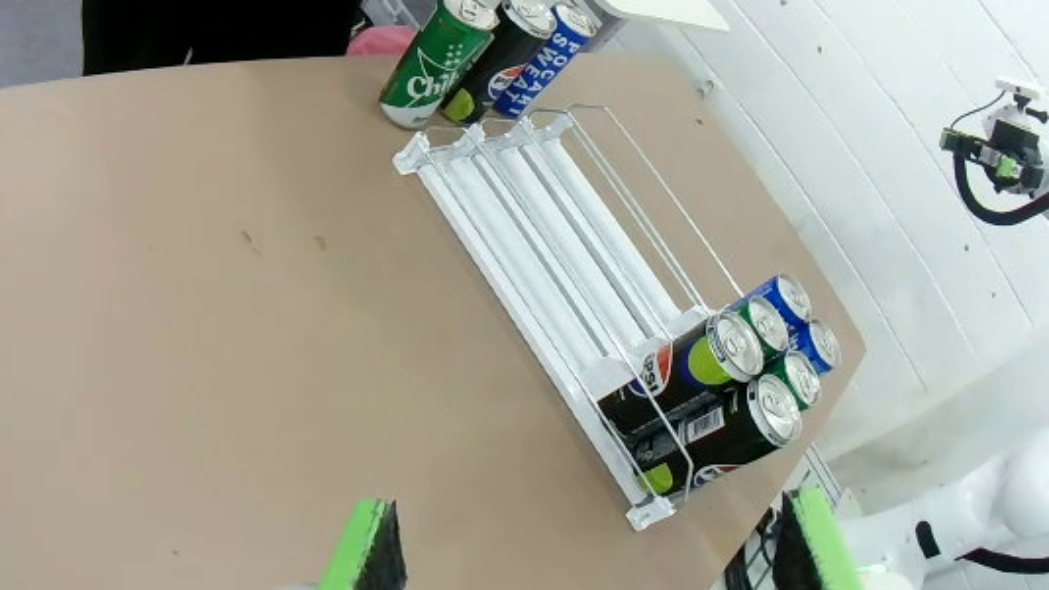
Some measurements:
<question>How wide does the can located at [455, 36] measure?
(A) 80 mm
(B) 217 mm
(C) 132 mm
(D) 49 mm</question>
<answer>D</answer>
<question>Compare the depth of the can located at [455, 36] and the rack located at [577, 261]. Which is farther?
(A) the rack
(B) the can</question>
<answer>A</answer>
